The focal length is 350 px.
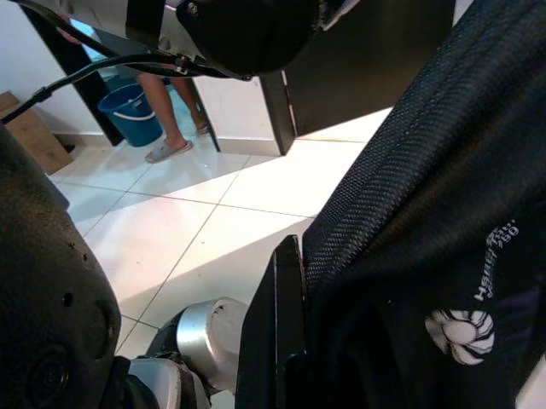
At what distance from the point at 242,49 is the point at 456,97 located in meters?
0.15

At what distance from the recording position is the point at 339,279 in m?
0.07

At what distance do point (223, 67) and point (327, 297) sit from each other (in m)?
0.16

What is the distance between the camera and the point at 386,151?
7.2cm

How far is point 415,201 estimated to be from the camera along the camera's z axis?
69 millimetres

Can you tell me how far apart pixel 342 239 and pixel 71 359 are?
0.10m

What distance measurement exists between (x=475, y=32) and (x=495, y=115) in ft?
0.06

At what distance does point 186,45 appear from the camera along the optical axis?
207 mm

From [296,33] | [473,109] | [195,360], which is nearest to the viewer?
[473,109]

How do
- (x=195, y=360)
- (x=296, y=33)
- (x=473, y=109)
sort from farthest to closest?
(x=195, y=360) → (x=296, y=33) → (x=473, y=109)

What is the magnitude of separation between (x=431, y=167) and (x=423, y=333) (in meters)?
0.07

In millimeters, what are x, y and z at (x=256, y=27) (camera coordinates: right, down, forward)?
(-8, -91, 183)

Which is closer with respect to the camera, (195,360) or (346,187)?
(346,187)

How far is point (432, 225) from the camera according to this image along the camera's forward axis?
2.75 inches

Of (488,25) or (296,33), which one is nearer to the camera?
(488,25)

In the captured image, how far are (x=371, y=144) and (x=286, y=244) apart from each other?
0.105ft

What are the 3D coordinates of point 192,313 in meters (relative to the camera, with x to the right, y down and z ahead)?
(-0.083, 0.123, 0.359)

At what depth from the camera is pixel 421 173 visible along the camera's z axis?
0.217 ft

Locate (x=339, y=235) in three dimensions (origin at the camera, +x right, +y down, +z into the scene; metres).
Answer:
(0.016, 0.009, 0.076)

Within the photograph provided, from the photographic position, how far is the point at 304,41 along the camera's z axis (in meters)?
0.19

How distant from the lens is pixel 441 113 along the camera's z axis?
0.07 metres

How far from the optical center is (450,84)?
6.6 cm
